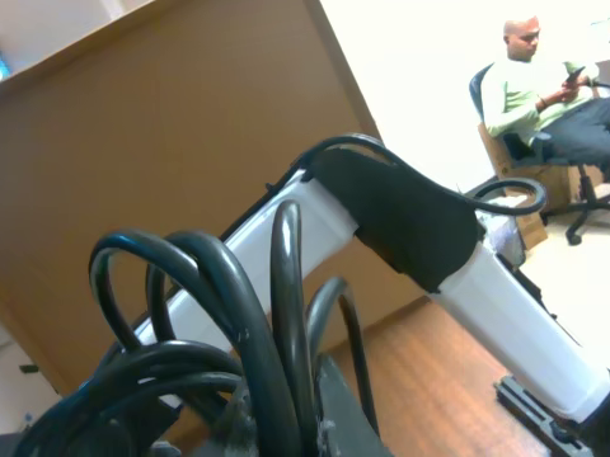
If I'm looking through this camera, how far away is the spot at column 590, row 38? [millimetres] That's 2321 mm.
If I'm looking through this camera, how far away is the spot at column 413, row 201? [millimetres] The depth is 273 mm.
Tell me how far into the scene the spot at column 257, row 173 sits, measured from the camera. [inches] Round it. Roughly 33 in from the viewpoint.
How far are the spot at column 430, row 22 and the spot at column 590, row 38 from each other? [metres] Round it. Somewhere around 0.94 m.
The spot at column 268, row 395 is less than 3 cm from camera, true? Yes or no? No
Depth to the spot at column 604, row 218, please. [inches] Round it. Maybe 92 in.
